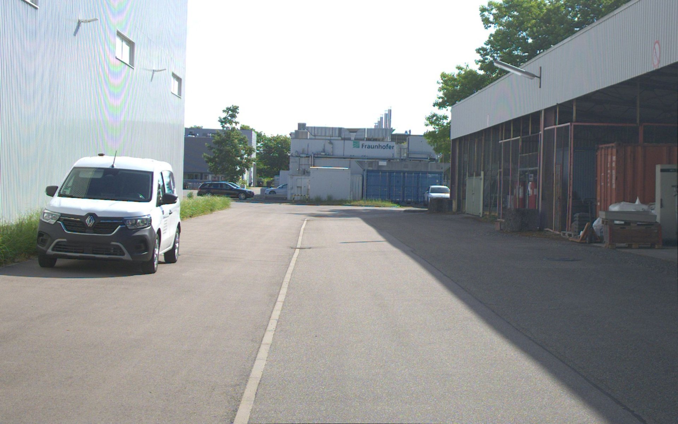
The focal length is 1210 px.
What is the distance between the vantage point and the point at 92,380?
30.2 feet

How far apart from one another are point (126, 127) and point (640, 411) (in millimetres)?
36522

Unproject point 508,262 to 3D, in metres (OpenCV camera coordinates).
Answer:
(3.25, 1.03, 22.84)

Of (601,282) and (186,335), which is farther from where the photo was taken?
(601,282)

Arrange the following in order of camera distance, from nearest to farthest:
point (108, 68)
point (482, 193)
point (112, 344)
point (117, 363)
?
point (117, 363) < point (112, 344) < point (108, 68) < point (482, 193)

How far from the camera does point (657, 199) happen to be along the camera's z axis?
3186cm

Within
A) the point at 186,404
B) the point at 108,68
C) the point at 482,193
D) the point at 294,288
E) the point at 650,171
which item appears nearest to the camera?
the point at 186,404

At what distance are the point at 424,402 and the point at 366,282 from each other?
9.89 metres

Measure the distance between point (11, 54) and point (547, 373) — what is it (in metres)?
20.3

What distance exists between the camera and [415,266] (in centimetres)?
2198

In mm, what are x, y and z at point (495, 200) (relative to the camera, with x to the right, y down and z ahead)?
(7120, -320, 54173)

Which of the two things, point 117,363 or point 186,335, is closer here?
point 117,363

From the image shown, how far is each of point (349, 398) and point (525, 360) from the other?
2.26m

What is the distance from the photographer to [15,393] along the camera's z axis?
8521mm

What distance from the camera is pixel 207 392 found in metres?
8.98

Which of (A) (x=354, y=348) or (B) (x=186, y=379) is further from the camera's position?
(A) (x=354, y=348)

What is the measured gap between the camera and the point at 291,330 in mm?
12808

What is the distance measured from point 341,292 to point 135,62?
2908cm

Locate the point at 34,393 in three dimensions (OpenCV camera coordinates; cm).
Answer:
(-215, 131, 861)

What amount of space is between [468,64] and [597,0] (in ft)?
30.1

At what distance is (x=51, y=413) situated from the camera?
25.9 ft

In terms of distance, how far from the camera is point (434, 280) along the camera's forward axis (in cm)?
1874

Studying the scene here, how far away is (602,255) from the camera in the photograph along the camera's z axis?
25.2 meters
